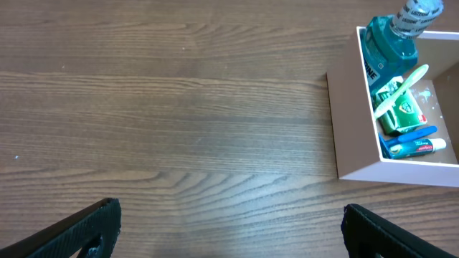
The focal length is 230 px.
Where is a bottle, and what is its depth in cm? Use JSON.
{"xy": [392, 31], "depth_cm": 25.3}
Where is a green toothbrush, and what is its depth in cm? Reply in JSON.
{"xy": [419, 72], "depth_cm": 34.9}
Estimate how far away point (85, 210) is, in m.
0.079
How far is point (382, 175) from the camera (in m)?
0.296
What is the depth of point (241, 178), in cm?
33.0
